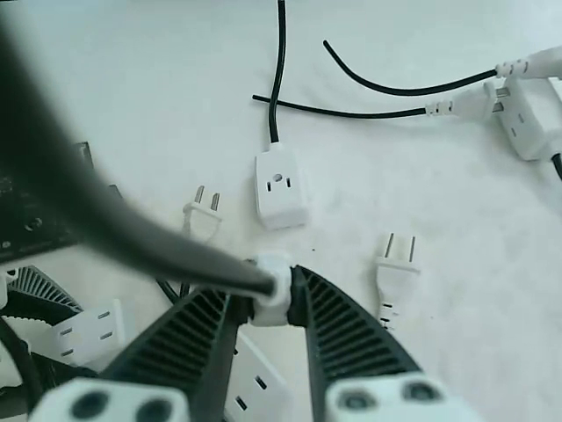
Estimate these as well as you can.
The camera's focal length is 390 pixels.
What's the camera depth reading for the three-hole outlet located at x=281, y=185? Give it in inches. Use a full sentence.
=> From the lens, the three-hole outlet located at x=281, y=185 is about 9.2 inches away.
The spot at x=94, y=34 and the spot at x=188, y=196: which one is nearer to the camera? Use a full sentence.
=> The nearer to the camera, of the spot at x=94, y=34 and the spot at x=188, y=196, is the spot at x=188, y=196.
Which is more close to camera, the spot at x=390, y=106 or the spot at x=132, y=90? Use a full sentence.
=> Of the spot at x=390, y=106 and the spot at x=132, y=90, the one in front from the camera's view is the spot at x=390, y=106.
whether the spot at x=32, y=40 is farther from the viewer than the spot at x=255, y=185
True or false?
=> True
